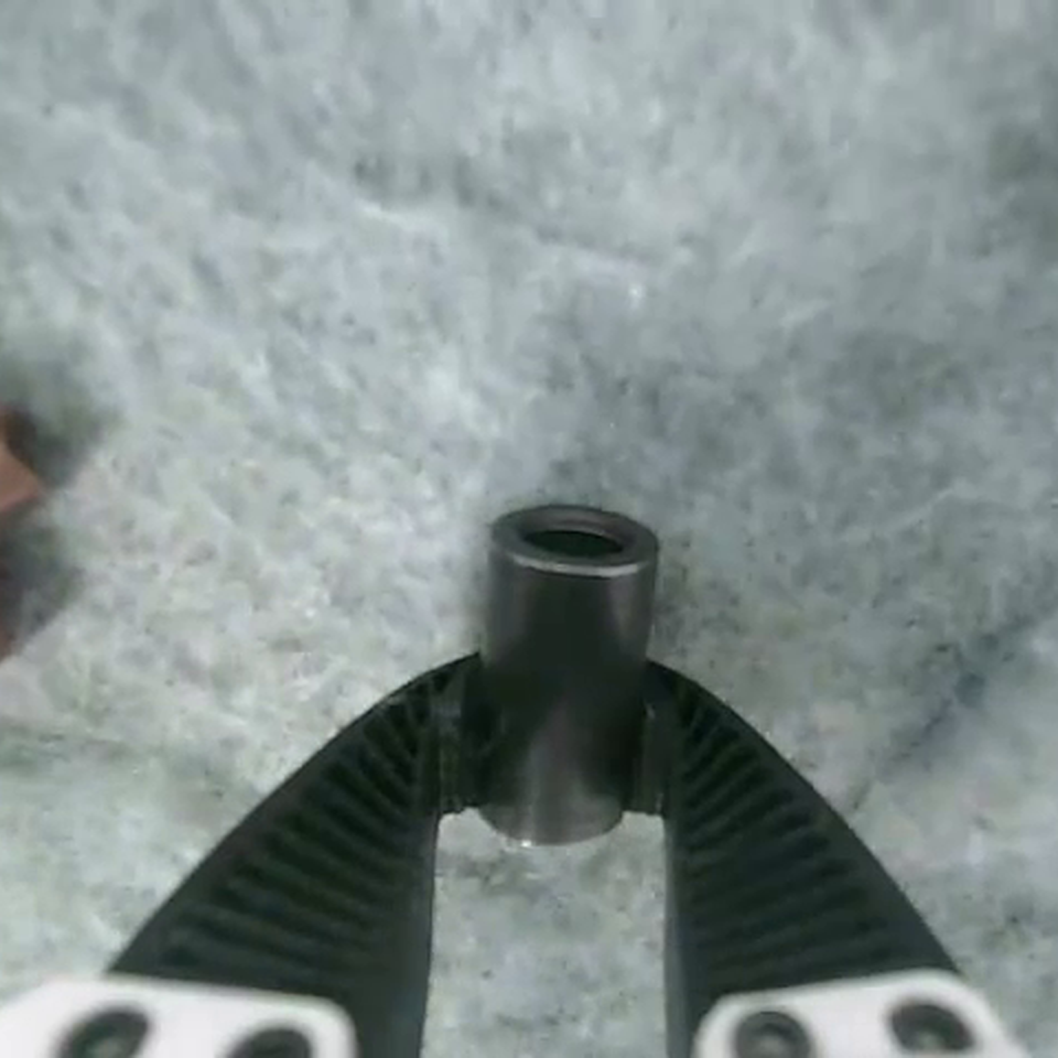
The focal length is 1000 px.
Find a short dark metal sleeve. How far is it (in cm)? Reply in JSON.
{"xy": [565, 627], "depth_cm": 10.1}
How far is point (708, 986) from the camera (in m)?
0.080
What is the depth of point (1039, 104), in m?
0.099
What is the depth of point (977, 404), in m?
0.110
